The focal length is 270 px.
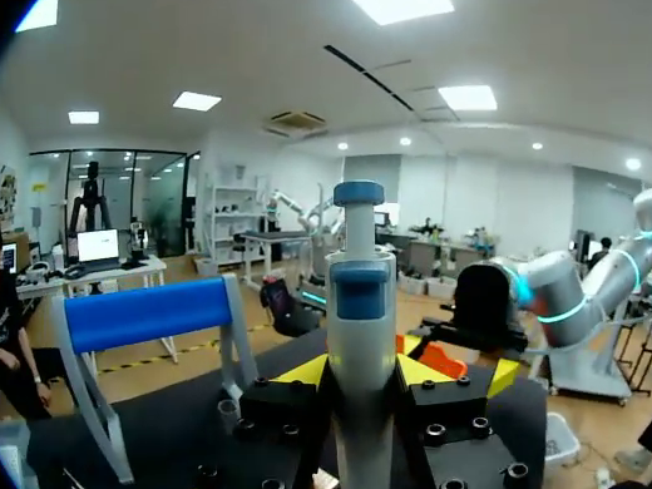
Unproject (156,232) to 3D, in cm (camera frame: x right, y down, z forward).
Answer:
(-369.2, -29.8, 491.4)

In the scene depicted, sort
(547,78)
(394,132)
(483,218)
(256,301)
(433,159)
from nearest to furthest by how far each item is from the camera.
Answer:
(547,78) → (256,301) → (394,132) → (483,218) → (433,159)

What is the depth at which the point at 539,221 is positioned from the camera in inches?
146.91

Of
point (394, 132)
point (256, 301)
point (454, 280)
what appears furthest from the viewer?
point (394, 132)

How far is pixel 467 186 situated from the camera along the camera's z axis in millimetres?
4579

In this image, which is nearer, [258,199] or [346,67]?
[346,67]

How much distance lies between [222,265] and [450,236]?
4373 mm

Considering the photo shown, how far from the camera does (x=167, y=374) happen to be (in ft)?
4.939

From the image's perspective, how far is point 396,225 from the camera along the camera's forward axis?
5.690 meters

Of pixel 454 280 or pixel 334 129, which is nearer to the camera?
pixel 454 280

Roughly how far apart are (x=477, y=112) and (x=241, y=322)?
371.5cm

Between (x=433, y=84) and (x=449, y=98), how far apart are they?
315 mm

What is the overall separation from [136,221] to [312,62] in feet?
7.027

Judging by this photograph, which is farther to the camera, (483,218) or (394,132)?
(483,218)

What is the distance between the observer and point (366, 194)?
3.28 inches

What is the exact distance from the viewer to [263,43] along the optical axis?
184.0 cm

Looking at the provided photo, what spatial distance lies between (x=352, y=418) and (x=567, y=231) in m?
5.470

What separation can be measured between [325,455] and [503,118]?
3.936m

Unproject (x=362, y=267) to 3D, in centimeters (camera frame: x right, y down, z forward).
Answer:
(1.1, 0.7, 7.9)

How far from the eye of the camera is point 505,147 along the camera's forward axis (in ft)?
11.671

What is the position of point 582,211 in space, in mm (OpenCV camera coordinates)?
(4622, -707, 3148)

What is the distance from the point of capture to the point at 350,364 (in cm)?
7.8

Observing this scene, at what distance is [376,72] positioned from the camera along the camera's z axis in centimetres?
231.4
